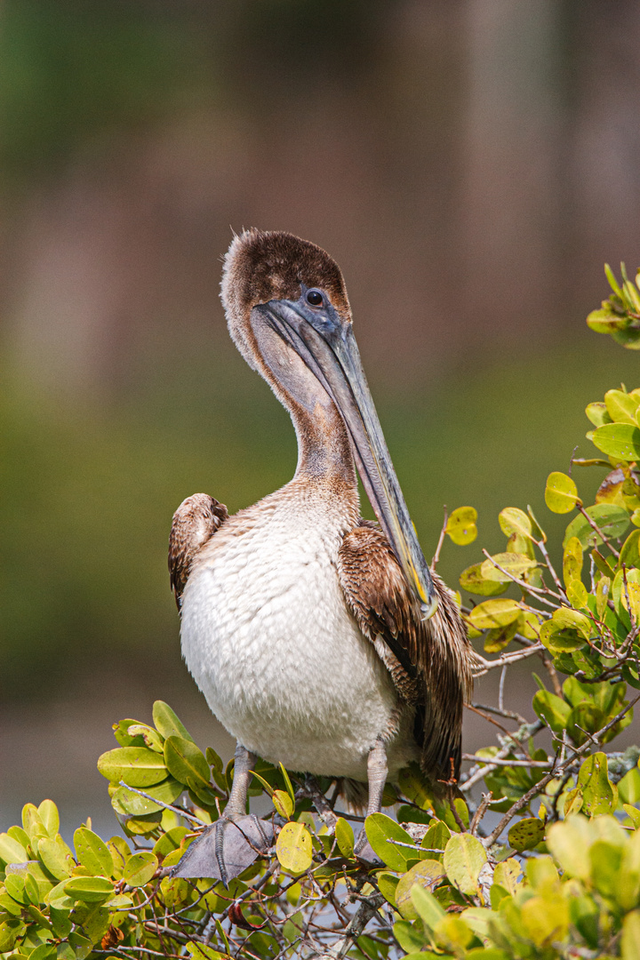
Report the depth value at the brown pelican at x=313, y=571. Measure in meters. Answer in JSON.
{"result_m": 1.29}
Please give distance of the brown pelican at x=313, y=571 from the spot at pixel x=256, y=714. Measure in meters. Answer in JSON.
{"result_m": 0.14}
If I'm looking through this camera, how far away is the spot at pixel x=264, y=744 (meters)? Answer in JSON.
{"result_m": 1.30}
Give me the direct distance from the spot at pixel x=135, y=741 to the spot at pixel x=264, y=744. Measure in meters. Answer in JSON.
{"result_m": 0.11}
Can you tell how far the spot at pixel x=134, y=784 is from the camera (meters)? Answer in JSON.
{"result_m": 1.26}
